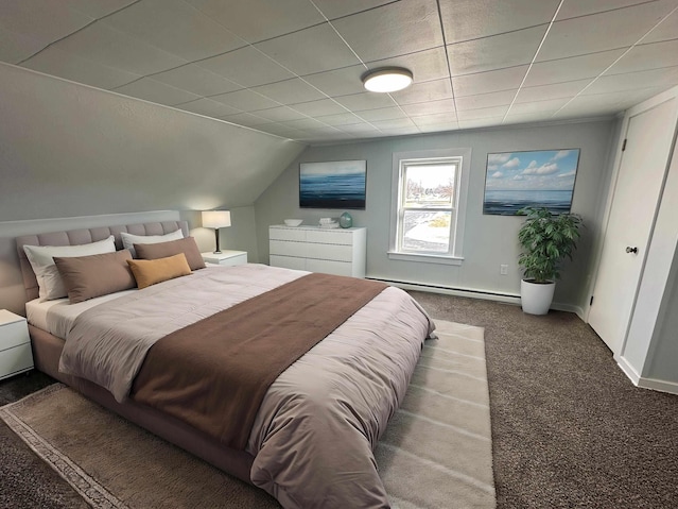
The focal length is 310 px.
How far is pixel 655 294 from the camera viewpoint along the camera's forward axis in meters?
2.18

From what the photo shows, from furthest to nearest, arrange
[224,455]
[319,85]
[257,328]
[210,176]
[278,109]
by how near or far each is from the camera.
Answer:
[210,176], [278,109], [319,85], [257,328], [224,455]

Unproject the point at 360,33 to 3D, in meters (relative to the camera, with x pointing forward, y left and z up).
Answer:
(1.50, -0.10, 1.08)

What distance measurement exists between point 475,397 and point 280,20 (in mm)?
2465

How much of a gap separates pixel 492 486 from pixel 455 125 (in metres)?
3.38

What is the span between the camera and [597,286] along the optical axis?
10.3ft

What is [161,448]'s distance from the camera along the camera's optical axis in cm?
166

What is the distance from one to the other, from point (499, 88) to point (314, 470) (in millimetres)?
2669

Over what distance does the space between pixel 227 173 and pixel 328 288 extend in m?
2.42

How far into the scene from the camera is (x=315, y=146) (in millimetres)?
4693

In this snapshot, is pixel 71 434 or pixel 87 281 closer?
pixel 71 434

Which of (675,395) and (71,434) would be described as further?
(675,395)

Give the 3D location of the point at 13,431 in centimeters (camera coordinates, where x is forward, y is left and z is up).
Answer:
(176, 187, -102)

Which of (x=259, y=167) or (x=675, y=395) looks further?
(x=259, y=167)

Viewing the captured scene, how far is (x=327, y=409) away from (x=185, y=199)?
3525 millimetres

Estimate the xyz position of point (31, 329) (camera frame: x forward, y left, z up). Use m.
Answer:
(2.33, 2.34, -0.57)

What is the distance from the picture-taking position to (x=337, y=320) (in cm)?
201

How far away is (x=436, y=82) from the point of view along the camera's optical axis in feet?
7.04

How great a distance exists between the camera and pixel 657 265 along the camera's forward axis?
2.20m

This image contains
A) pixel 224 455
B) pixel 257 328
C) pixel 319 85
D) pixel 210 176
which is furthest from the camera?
pixel 210 176

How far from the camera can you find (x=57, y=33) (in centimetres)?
145

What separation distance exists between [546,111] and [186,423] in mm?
3811

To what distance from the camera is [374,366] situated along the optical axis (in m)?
1.64
